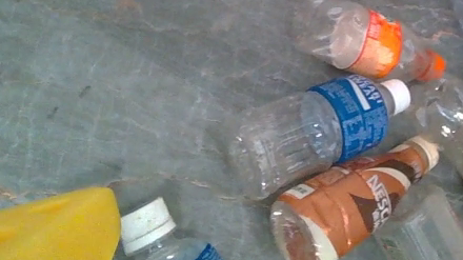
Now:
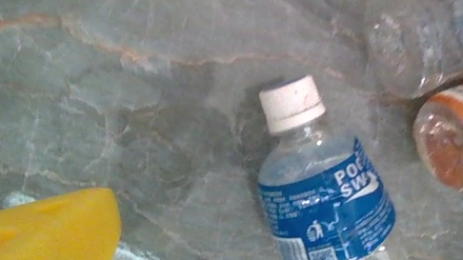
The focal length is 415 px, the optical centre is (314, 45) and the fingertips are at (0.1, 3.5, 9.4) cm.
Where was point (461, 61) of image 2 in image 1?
[295, 165]
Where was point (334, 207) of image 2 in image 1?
out of view
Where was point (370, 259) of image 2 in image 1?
out of view
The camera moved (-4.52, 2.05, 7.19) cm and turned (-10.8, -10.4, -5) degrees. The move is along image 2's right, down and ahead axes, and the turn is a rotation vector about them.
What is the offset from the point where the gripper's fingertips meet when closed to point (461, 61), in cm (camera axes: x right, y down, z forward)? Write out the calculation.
Match in image 1: (295, 165)
Lens distortion: small
Without the rotation = (295, 165) rotated by (10.8, 10.4, 5) degrees = (363, 85)
Disparity in x = 363 - 461 = -98 px
Pixels from centre = 363 - 314 = 49 px
Depth = (focal length × move right - pixels from centre × move ahead) / disparity = (415 × (-4.52) - 49 × 7.19) / (-98) = (-1875.8 - 352.31) / (-98) = -2228.11 / (-98) = 22.7 cm
Right of the camera = (x - centre x) × depth / focal length = (461 - 314) × 22.7 / 415 = 8.0 cm
Down from the camera = (y - centre y) × depth / focal length = (61 - 45) × 22.7 / 415 = 0.9 cm
From the fingertips = (right, down, depth) - fingertips = (8.0, 0.9, 22.7) - (0.1, 3.5, 9.4) = (7.9, -2.6, 13.3) cm
Between the fingers? no
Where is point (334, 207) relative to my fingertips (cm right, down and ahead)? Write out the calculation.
Match in image 1: out of view, so can't triangulate
Depth by eye ≈ 18.9 cm
Right of the camera = (x - centre x) × depth / focal length = (334 - 314) × 18.9 / 415 = 0.9 cm
Down from the camera = (y - centre y) × depth / focal length = (207 - 45) × 18.9 / 415 = 7.4 cm
From the fingertips = (right, down, depth) - fingertips = (0.9, 7.4, 18.9) - (0.1, 3.5, 9.4) = (0.8, 3.9, 9.5) cm
Between the fingers? no
